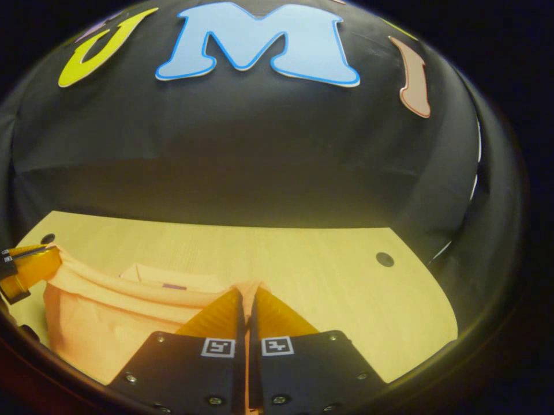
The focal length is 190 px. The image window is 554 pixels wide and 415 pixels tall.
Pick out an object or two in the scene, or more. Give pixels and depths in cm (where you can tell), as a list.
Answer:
- bench (337, 288): 26.5 cm
- shirt (106, 323)

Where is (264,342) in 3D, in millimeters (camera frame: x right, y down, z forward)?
(-2, 69, 62)

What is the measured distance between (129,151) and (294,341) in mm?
377

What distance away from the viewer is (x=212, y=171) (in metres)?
0.298

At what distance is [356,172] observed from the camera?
0.340 m

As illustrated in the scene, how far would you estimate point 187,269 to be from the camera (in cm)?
24.6

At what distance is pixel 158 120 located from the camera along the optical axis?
228 mm

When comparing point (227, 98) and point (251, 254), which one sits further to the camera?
point (251, 254)

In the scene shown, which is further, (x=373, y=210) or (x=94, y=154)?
(x=373, y=210)

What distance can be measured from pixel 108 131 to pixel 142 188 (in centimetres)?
15.7

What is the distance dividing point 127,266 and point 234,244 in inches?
7.86

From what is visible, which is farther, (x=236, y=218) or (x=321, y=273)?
(x=236, y=218)

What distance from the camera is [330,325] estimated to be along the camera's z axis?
19.8 cm

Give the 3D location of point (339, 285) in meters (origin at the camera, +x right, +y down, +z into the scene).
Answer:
(0.110, 0.144, 0.270)

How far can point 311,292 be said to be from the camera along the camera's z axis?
0.252 metres

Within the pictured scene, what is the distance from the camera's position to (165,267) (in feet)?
0.775

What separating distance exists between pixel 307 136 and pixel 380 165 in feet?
0.582

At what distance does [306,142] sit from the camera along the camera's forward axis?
0.294m
